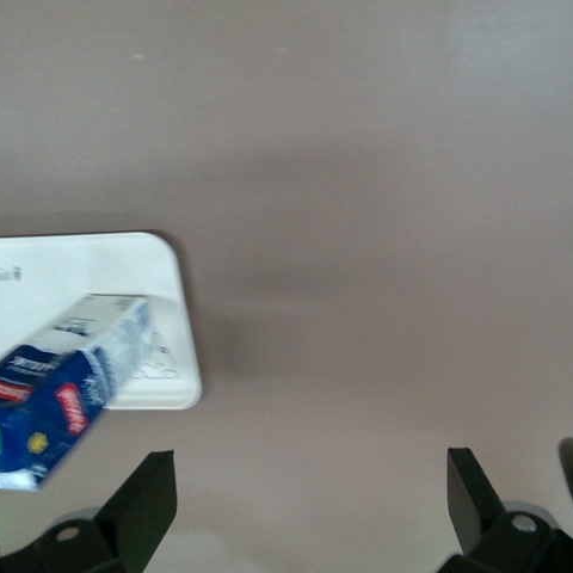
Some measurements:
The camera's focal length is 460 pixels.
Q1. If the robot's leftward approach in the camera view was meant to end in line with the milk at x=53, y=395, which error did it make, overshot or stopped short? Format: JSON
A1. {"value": "stopped short"}

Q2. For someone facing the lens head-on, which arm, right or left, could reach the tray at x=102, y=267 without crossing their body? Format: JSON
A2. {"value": "right"}

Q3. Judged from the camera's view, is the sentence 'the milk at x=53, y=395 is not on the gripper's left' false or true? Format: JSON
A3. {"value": "false"}

